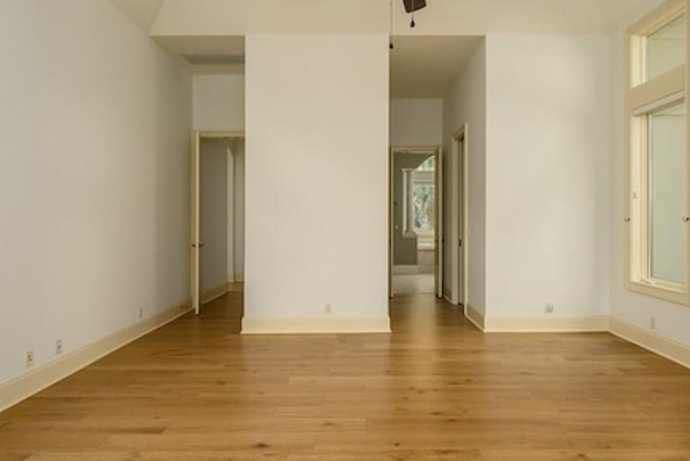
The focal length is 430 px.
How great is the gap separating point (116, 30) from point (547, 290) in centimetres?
512

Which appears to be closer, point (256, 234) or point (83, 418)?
point (83, 418)

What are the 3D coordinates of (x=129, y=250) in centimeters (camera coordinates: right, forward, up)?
(-219, 455, -20)

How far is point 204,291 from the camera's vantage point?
6.72 m

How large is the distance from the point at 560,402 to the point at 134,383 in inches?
122

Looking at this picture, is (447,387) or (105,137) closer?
(447,387)

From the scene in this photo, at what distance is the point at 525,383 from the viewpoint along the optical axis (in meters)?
3.23

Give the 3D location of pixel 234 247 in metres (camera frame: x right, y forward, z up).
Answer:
(-2.10, 8.46, -0.31)

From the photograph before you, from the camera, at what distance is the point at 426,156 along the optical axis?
1149cm

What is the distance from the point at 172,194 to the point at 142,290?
1.33 meters

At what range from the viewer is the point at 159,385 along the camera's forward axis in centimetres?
336

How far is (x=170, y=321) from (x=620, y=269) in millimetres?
5180

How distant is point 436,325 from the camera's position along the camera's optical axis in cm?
515

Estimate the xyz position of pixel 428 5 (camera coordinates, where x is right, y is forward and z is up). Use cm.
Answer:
(89, 446, 236)

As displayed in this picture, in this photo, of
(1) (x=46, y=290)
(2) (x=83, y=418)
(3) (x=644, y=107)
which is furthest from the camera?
(3) (x=644, y=107)

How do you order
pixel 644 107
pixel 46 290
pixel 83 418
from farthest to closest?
1. pixel 644 107
2. pixel 46 290
3. pixel 83 418

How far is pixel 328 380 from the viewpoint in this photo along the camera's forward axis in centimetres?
337

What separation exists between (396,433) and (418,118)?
18.0 ft

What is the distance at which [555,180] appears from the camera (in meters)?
4.64

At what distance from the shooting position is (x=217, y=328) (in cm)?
513

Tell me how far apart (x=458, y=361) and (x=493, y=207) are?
1.78 m

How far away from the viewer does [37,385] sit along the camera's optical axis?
3.25 meters

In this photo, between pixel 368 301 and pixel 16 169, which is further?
pixel 368 301
